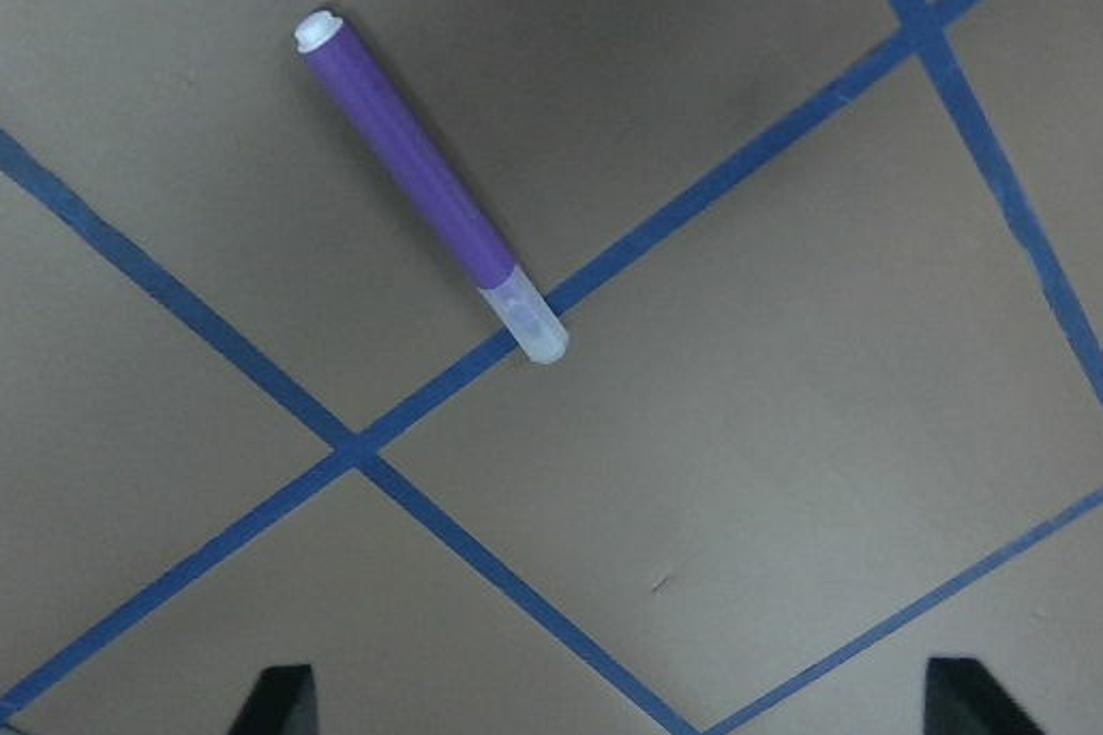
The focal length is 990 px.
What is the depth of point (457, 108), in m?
0.304
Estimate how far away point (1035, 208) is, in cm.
35.7
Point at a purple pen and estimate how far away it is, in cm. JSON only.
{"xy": [352, 76], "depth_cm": 28.3}
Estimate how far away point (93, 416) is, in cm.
33.4
